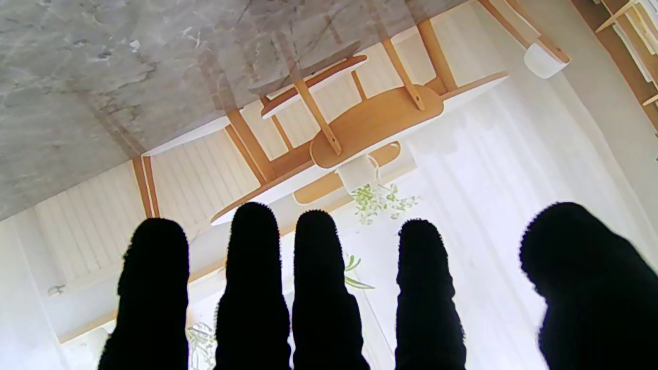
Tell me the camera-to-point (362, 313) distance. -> 17.8 inches.
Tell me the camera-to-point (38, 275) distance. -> 19.0 inches.
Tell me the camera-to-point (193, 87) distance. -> 14.1 inches.
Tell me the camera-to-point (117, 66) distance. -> 10.2 inches.
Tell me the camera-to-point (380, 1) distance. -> 14.3 inches.
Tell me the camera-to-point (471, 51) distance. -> 19.4 inches.
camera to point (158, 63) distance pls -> 11.1 inches.
